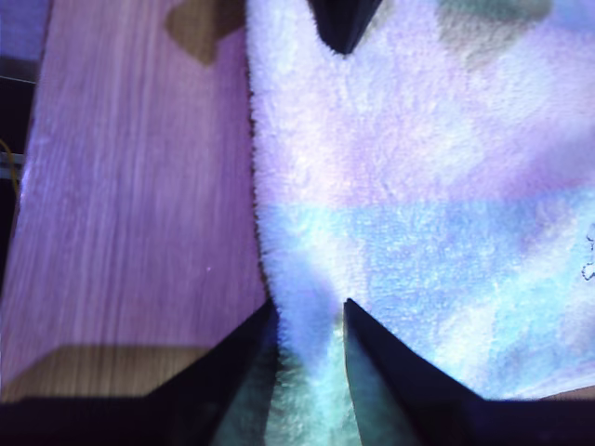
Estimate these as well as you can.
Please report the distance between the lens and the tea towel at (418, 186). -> Measured from the camera, the tea towel at (418, 186) is 151 mm away.
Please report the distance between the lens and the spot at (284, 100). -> Measured from the camera, the spot at (284, 100) is 140 mm away.
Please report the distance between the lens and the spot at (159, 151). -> Measured from the camera, the spot at (159, 151) is 127 mm away.
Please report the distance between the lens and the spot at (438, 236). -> Measured from the camera, the spot at (438, 236) is 151 mm away.
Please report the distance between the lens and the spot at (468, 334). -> Measured from the camera, the spot at (468, 334) is 151 mm away.
